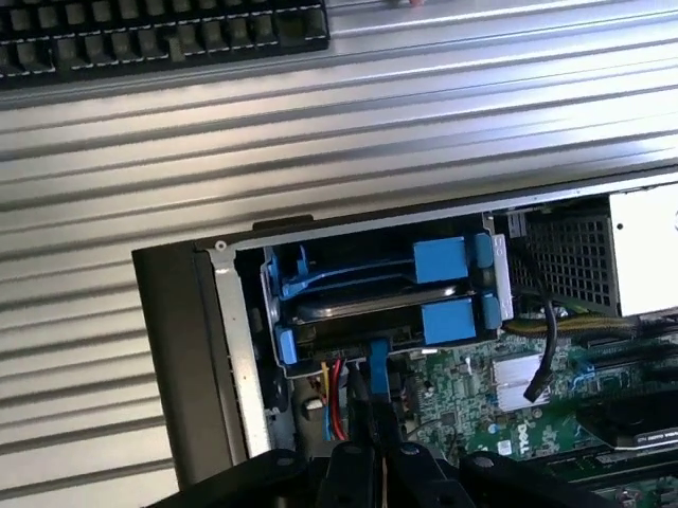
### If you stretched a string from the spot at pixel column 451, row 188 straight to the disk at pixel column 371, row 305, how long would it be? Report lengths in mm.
197 mm

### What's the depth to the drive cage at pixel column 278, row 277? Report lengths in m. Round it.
0.23 m

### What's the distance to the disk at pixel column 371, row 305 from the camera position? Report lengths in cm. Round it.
22 cm

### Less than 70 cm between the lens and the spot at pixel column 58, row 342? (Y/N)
Y

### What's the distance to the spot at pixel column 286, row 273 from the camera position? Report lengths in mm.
245 mm

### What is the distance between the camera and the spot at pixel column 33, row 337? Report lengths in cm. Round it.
35 cm

